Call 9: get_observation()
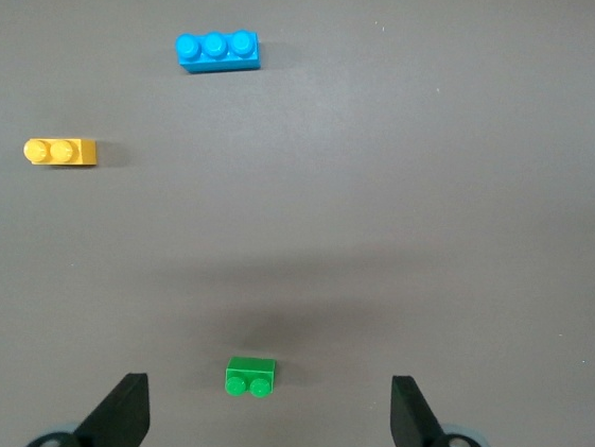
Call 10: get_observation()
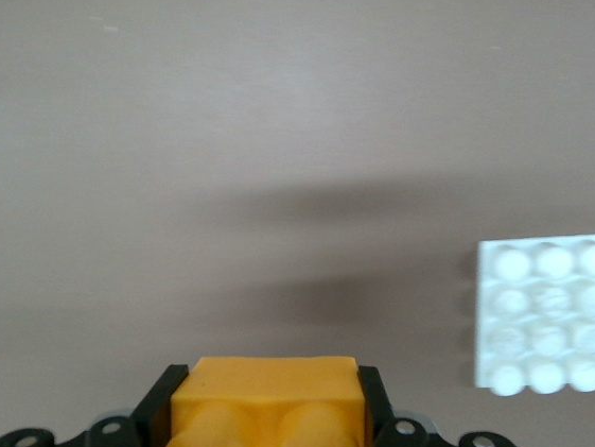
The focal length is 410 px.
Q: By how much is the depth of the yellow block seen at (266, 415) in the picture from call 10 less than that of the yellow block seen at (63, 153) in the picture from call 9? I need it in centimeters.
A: 36 cm.
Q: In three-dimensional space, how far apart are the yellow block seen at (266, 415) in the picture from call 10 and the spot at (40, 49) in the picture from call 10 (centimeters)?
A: 31 cm.
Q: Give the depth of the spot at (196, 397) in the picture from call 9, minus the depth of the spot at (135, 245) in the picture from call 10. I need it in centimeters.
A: 25 cm.
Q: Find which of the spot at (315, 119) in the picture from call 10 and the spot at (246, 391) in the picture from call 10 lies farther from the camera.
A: The spot at (315, 119) in the picture from call 10.
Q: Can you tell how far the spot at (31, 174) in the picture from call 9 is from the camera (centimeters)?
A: 54 cm.
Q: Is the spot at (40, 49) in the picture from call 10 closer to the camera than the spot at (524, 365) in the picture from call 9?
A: Yes.
